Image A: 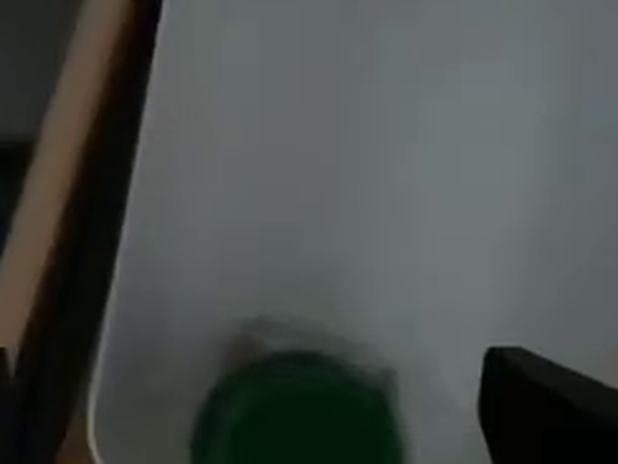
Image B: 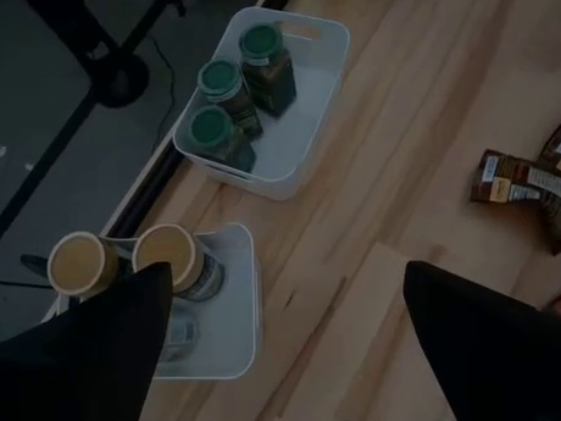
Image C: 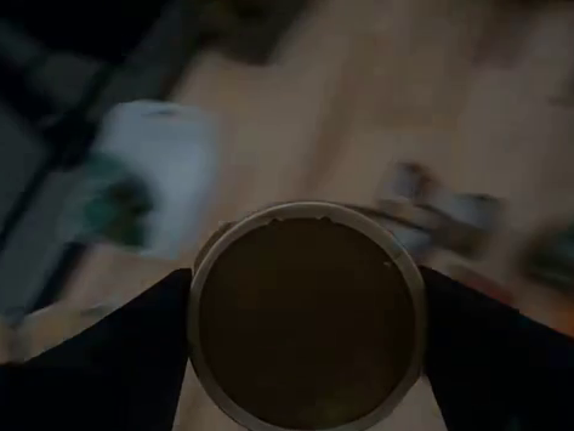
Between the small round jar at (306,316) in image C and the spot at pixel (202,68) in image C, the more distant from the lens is the spot at pixel (202,68) in image C.
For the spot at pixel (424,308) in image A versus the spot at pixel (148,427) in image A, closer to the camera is the spot at pixel (148,427) in image A.
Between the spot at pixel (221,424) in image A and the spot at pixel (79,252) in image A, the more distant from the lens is the spot at pixel (79,252) in image A.
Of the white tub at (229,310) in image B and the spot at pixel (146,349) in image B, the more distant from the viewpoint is the white tub at (229,310) in image B.
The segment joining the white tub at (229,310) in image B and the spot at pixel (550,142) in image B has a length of 37.5 cm.
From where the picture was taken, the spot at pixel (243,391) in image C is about 9.5 cm away.
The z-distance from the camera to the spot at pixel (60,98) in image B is 162.1 cm.
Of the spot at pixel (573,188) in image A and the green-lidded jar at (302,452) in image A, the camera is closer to the green-lidded jar at (302,452) in image A.
